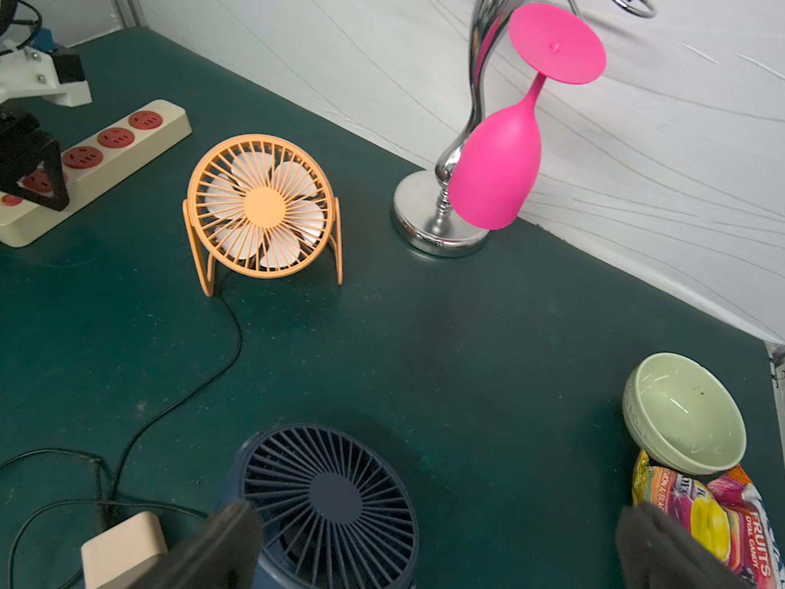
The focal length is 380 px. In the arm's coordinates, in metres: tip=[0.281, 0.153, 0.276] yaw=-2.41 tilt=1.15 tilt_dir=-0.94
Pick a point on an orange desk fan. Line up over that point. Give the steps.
Orange desk fan: pixel (262, 204)
Going straight down, the gripper lands at: (374, 588)
Offset right in the image: about -0.143 m
Offset up in the image: about 0.300 m
Image right, in the arm's axes = (cos(yaw), sin(yaw)) = (cos(-2.41), sin(-2.41)) = (-0.744, -0.668)
Image up, in the arm's axes = (-sin(yaw), cos(yaw)) = (0.668, -0.744)
Move = offset right * image right + offset up * image up = -0.143 * (-0.744, -0.668) + 0.300 * (0.668, -0.744) = (0.307, -0.128) m
Target = tip + move = (0.281, 0.153) + (0.307, -0.128) = (0.588, 0.025) m
Length of the move = sqrt(0.307^2 + (-0.128)^2) = 0.333 m
Already lined up (within 0.02 m)? 0.333 >= 0.02, so no
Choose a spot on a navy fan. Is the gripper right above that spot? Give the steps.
Navy fan: pixel (330, 502)
Going straight down, the gripper lands at: (374, 588)
Offset right in the image: about -0.032 m
Offset up in the image: about 0.042 m
Image right, in the arm's axes = (cos(yaw), sin(yaw)) = (cos(-2.41), sin(-2.41)) = (-0.744, -0.668)
Image up, in the arm's axes = (-sin(yaw), cos(yaw)) = (0.668, -0.744)
Move = offset right * image right + offset up * image up = -0.032 * (-0.744, -0.668) + 0.042 * (0.668, -0.744) = (0.052, -0.010) m
Target = tip + move = (0.281, 0.153) + (0.052, -0.010) = (0.333, 0.143) m
Length of the move = sqrt(0.052^2 + (-0.010)^2) = 0.053 m
Lined up (within 0.02 m)? 0.053 >= 0.02, so no
